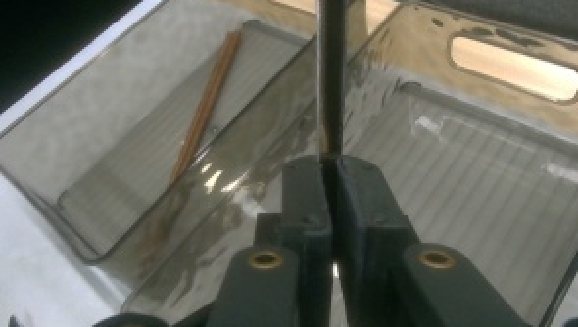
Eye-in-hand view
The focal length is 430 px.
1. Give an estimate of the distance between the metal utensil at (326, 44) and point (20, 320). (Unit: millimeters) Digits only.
323
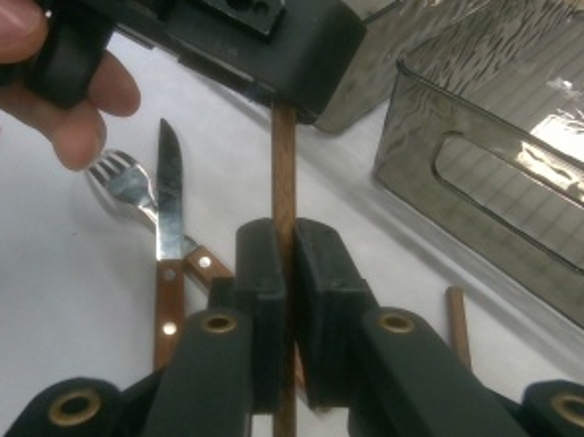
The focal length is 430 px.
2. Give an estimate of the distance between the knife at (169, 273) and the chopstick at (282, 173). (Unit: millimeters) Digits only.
132
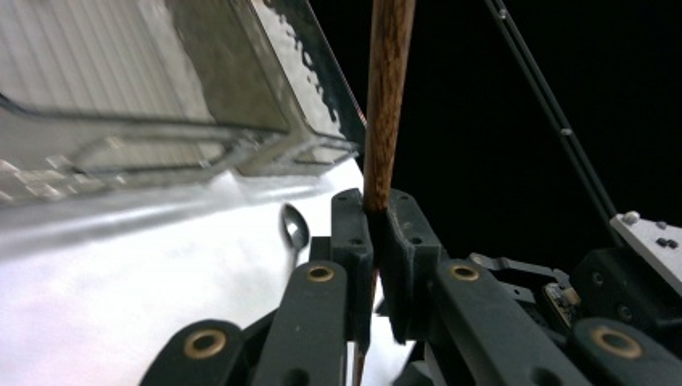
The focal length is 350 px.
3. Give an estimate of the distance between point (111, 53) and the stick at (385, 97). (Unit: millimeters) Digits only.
234
